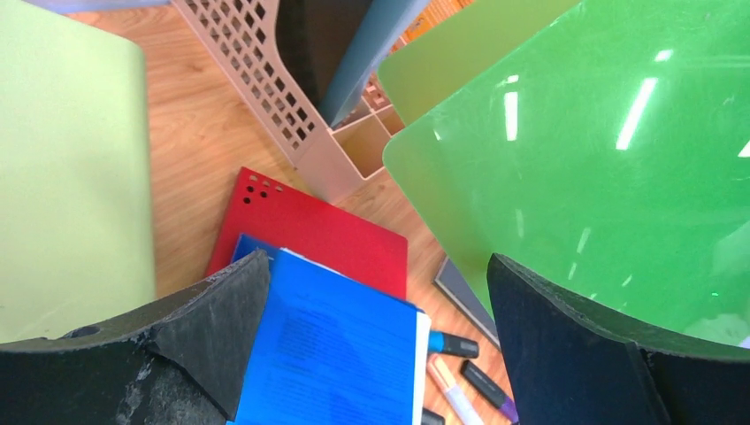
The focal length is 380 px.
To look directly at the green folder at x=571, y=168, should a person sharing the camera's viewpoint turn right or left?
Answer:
Right.
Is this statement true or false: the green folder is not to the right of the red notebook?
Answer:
False.
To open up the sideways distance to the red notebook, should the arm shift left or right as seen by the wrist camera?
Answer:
Right.
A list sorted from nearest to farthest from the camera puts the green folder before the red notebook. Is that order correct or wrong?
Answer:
Correct.
